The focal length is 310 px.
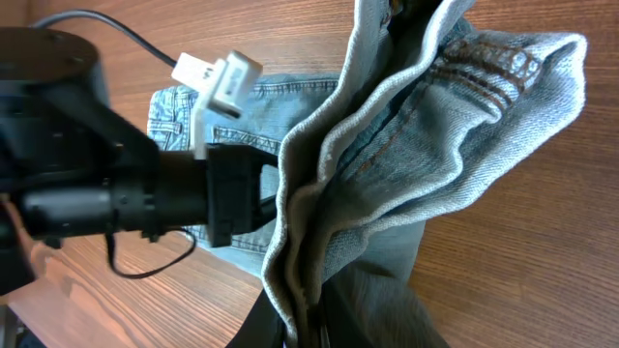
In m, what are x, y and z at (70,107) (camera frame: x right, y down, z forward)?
(-0.108, -0.030, 0.142)

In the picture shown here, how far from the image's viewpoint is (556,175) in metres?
0.219

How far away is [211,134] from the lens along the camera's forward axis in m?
0.349

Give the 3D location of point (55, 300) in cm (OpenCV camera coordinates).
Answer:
(-51.3, 26.0, 63.4)

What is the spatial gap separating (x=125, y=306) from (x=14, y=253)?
0.409 meters

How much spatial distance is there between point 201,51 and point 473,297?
0.405m

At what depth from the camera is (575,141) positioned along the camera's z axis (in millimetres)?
214

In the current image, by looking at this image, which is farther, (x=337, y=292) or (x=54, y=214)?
(x=54, y=214)

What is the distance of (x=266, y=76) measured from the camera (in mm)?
347

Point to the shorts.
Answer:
[436,145]

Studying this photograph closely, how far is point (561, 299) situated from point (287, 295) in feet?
0.784

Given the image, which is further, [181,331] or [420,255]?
[181,331]

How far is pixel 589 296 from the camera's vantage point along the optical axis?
0.210 meters

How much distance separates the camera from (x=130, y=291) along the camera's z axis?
49.4 centimetres

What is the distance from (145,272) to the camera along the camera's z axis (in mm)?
472

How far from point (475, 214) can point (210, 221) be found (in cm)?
19.9

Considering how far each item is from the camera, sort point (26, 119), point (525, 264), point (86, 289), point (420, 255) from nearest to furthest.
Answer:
point (26, 119), point (525, 264), point (420, 255), point (86, 289)

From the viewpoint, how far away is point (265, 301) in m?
0.073
